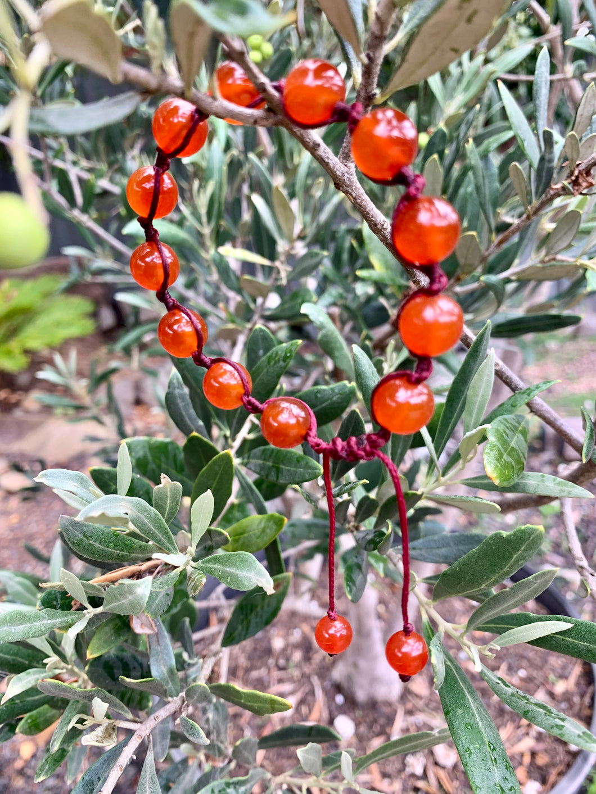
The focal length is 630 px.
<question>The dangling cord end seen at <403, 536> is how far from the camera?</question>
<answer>12.2 centimeters</answer>
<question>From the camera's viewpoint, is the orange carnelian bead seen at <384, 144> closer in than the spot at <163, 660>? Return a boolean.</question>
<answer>true</answer>
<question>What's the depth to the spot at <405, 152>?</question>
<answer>10.3 centimeters</answer>
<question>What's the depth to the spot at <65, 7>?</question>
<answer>8.0 centimeters</answer>
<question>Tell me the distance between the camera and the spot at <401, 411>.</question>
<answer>11.3 centimeters</answer>
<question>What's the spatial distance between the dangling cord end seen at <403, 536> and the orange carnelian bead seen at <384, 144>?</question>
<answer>7.1 centimeters</answer>
